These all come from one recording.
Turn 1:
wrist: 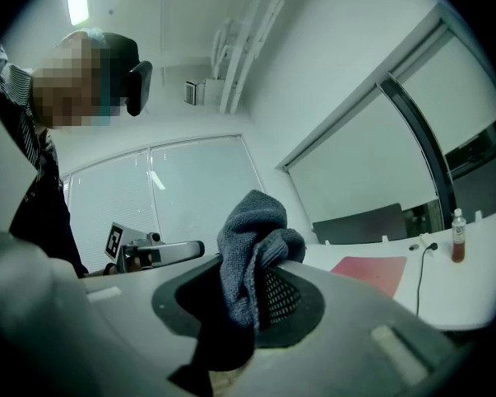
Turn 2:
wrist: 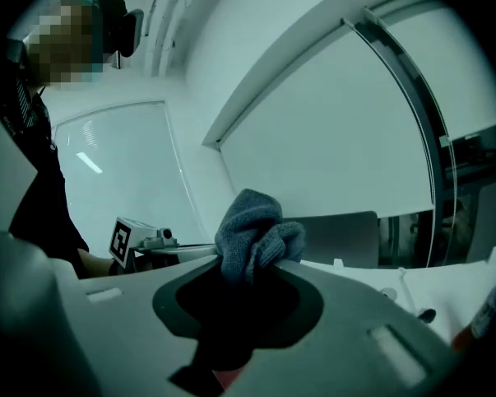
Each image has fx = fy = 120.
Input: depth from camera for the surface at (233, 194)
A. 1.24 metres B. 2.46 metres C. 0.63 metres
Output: A
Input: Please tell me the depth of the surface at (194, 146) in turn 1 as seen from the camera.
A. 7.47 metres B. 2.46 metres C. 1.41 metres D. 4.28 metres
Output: C
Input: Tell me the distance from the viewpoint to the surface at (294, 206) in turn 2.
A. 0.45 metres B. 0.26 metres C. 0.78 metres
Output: C
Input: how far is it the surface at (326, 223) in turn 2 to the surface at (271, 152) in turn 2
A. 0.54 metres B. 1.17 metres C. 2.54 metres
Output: A
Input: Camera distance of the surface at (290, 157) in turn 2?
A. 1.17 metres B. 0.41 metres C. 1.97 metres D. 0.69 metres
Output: D
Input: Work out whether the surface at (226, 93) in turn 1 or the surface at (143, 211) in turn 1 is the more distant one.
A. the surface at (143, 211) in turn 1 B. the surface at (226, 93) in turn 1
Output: B
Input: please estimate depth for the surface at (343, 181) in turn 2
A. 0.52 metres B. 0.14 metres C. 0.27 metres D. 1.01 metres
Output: A
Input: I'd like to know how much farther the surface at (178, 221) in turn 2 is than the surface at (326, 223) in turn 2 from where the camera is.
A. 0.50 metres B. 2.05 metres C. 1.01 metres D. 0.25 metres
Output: A
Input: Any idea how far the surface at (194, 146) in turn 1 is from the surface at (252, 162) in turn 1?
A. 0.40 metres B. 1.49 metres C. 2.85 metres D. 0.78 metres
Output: D
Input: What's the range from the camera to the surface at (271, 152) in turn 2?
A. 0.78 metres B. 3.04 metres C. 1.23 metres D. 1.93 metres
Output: A
